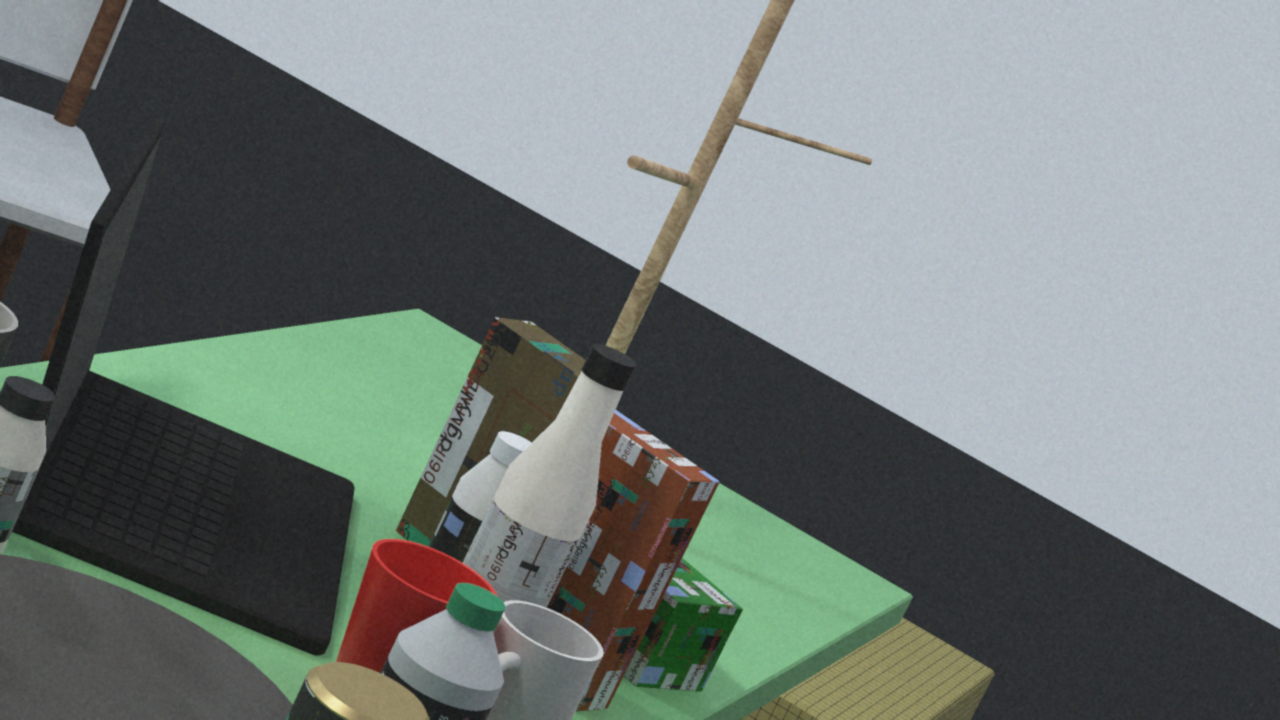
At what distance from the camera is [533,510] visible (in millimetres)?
1755

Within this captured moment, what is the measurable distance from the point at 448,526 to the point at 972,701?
152.7cm

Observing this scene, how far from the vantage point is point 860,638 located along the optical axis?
7.575ft

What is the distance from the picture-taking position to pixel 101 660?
1579mm

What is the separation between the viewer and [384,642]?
1.629 m

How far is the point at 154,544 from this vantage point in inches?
68.79

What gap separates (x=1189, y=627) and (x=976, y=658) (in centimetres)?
100.0

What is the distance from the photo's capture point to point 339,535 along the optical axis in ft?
6.255

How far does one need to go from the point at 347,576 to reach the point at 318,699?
51.1 cm

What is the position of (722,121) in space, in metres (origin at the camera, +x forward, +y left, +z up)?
(2.164, -0.063, 0.182)

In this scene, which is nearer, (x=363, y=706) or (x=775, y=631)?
(x=363, y=706)

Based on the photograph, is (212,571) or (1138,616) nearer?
(212,571)

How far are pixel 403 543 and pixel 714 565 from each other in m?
0.615

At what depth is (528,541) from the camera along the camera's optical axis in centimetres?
175.9

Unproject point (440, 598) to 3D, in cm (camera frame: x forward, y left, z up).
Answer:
(169.1, 11.9, -14.2)

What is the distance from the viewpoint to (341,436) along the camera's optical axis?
7.025 ft

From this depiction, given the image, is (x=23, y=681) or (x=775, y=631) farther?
(x=775, y=631)

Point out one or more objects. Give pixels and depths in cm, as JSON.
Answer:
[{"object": "laptop", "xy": [178, 474], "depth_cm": 187.8}]
